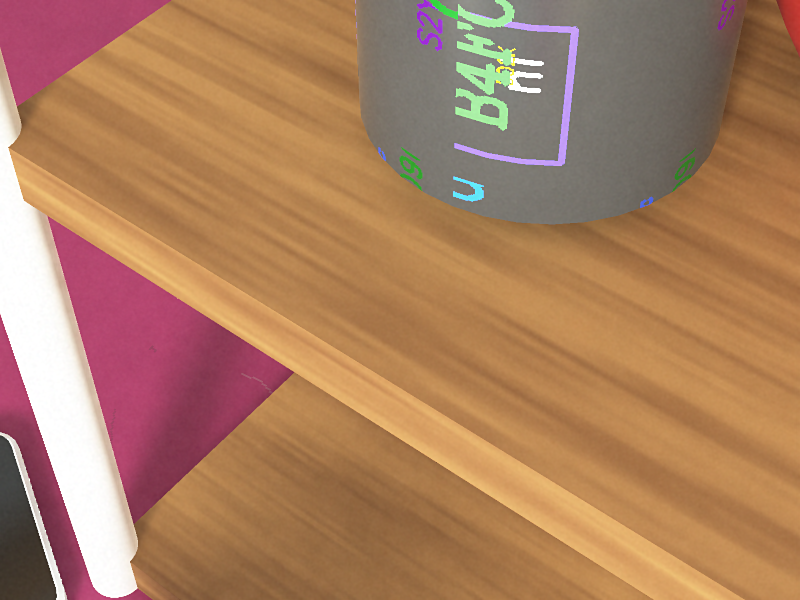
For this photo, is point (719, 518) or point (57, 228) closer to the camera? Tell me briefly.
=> Point (719, 518) is closer to the camera.
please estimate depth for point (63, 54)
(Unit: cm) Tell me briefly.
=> 59.0 centimetres.
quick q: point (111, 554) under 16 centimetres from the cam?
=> no
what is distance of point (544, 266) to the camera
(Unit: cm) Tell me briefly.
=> Estimated at 26.4 centimetres.
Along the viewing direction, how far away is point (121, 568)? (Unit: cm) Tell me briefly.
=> Roughly 40.9 centimetres from the viewpoint.
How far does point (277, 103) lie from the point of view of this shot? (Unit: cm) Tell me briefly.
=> The depth is 29.6 centimetres.
